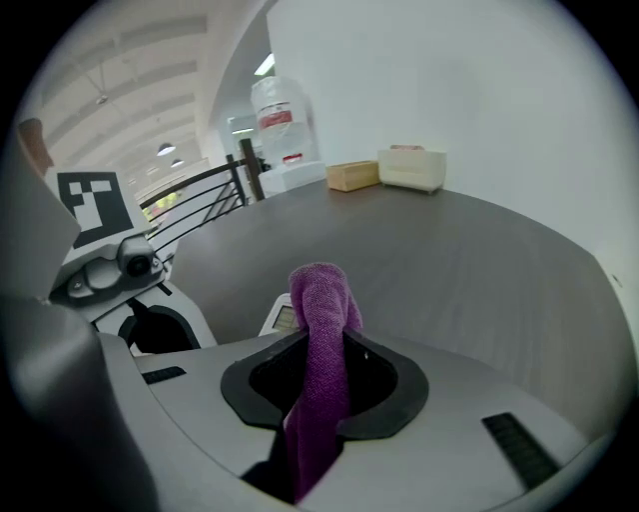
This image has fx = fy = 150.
Prompt: What depth would a depth sensor at the camera report for the purple cloth seen at x=322, y=299?
Response: About 10.4 cm.

Prompt: How far is the surface at x=246, y=159 from where the picture was taken?
Response: About 167.7 cm.

Prompt: Estimate depth: the surface at x=345, y=247.
Response: About 24.0 cm.

Prompt: How far back from the lens is the surface at x=214, y=307?
Response: About 17.1 cm.

